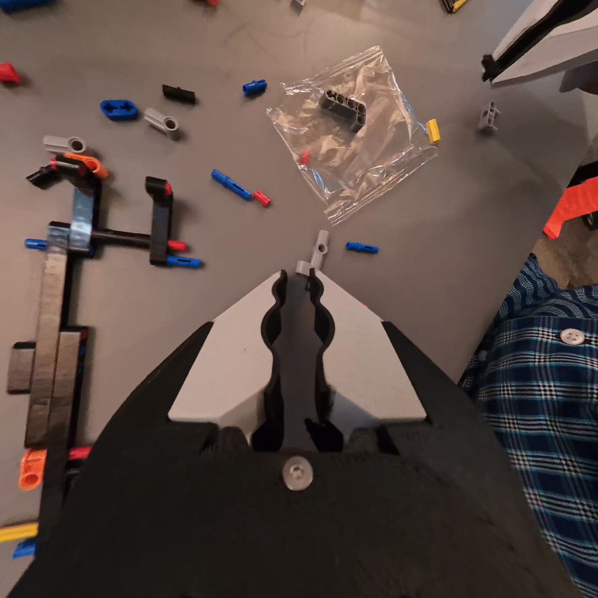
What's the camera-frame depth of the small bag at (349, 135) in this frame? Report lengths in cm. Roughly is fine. 17 cm
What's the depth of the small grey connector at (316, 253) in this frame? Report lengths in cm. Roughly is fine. 16 cm
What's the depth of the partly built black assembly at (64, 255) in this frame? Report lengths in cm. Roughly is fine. 12 cm
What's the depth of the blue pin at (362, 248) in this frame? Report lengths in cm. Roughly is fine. 17 cm
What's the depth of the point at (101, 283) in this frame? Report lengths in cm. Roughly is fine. 13 cm
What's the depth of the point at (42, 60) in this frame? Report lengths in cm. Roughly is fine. 12 cm
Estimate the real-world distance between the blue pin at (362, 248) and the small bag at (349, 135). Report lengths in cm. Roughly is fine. 8 cm
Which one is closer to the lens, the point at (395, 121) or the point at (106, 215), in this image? the point at (106, 215)
